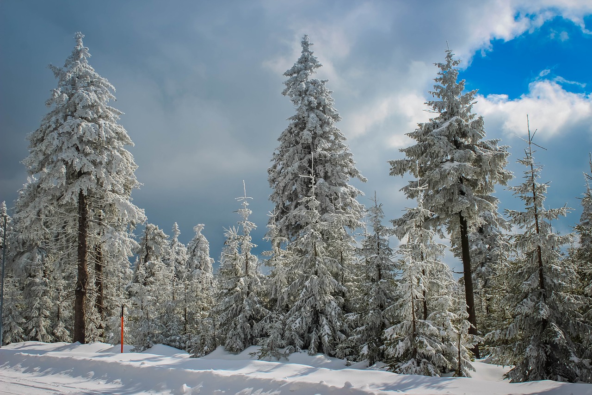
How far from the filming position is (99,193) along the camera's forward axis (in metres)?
18.0

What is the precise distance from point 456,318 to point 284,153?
1422 centimetres

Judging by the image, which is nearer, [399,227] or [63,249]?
[399,227]

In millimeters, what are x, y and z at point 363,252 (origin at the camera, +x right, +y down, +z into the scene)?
(2293, 1876, 12023)

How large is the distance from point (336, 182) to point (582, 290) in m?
12.0

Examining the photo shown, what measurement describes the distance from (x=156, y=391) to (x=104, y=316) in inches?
720

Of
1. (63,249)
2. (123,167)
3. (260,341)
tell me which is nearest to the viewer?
(260,341)

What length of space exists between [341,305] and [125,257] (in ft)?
38.3

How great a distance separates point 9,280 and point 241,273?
24.5 meters

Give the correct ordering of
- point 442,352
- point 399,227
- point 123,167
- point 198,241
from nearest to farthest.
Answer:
point 442,352
point 399,227
point 123,167
point 198,241

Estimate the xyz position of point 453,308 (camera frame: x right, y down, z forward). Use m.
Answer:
(4.63, 3.24, 10.34)

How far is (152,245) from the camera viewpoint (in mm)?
24078

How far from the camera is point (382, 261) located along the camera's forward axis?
11695 mm

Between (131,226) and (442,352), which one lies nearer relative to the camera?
(442,352)

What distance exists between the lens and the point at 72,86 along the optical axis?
59.5 ft

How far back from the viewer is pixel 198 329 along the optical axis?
50.9 feet

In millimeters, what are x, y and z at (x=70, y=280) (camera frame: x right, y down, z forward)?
(-18424, 6779, 28891)

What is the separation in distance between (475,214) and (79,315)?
61.1 ft

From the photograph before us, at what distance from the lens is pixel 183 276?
37.2m

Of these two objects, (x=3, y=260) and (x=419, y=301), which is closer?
(x=419, y=301)

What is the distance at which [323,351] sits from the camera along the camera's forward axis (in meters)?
12.5

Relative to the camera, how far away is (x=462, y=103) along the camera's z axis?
15.5m

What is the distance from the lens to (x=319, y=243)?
43.4 feet
